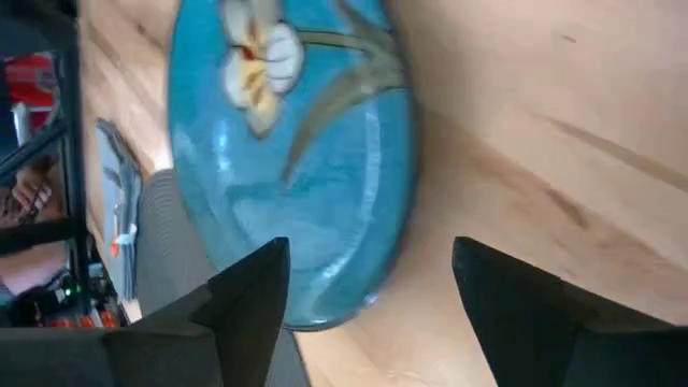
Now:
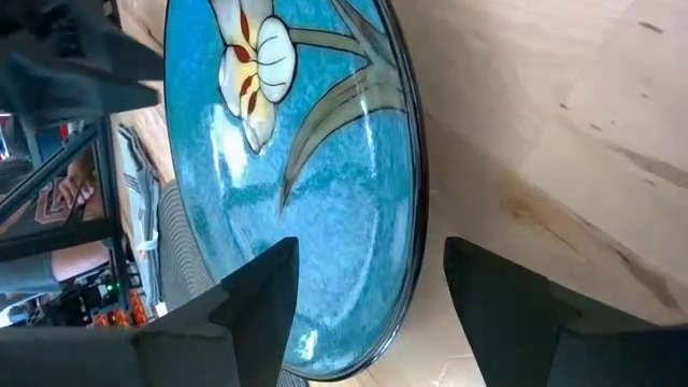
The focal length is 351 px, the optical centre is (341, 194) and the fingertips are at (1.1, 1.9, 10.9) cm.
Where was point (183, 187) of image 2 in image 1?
[183, 173]
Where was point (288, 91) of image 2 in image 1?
[295, 84]
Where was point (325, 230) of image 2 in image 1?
[322, 214]
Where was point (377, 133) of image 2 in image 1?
[377, 116]
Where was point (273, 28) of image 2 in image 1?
[282, 31]
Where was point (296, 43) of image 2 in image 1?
[304, 43]
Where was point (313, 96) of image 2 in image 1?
[318, 87]
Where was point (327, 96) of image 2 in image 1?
[331, 86]
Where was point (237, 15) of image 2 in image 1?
[244, 20]
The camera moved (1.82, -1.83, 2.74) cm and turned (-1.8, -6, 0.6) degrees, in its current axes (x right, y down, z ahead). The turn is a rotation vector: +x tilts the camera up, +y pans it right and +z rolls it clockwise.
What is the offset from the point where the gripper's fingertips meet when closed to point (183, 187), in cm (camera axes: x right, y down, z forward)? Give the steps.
In image 1: (183, 173)
Lens distortion: small
Corrected for the turn = (183, 173) rotated by (1.8, 6, -0.6) degrees = (225, 164)
Parallax in x = 225 − 183 = 42 px
Pixels from centre = 225 − 341 = -116 px
Depth = (focal length × move right − pixels from centre × move ahead) ÷ parallax = (351 × 1.82 − (-116) × 2.74) ÷ 42 = (638.82 − (-317.84)) ÷ 42 = 956.66 ÷ 42 = 22.8 cm
Right of the camera = (x − centre x) × depth ÷ focal length = (183 − 341) × 22.8 ÷ 351 = -10.3 cm
Down from the camera = (y − centre y) × depth ÷ focal length = (187 − 194) × 22.8 ÷ 351 = -0.5 cm
From the fingertips = (right, down, depth) − fingertips = (-10.3, -0.5, 22.8) − (1.1, 1.9, 10.9) = (-11.4, -2.4, 11.9) cm
Between the fingers? no
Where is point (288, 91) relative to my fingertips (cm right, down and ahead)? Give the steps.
In image 1: (295, 84)
Lens distortion: small
Corrected for the turn = (295, 84) rotated by (1.8, 6, -0.6) degrees = (331, 73)
Parallax in x = 331 − 288 = 43 px
Pixels from centre = 331 − 341 = -10 px
Depth = (focal length × move right − pixels from centre × move ahead) ÷ parallax = (351 × 1.82 − (-10) × 2.74) ÷ 43 = (638.82 − (-27.4)) ÷ 43 = 666.22 ÷ 43 = 15.5 cm
Right of the camera = (x − centre x) × depth ÷ focal length = (288 − 341) × 15.5 ÷ 351 = -2.3 cm
Down from the camera = (y − centre y) × depth ÷ focal length = (91 − 194) × 15.5 ÷ 351 = -4.5 cm
From the fingertips = (right, down, depth) − fingertips = (-2.3, -4.5, 15.5) − (1.1, 1.9, 10.9) = (-3.4, -6.4, 4.6) cm
Between the fingers? no
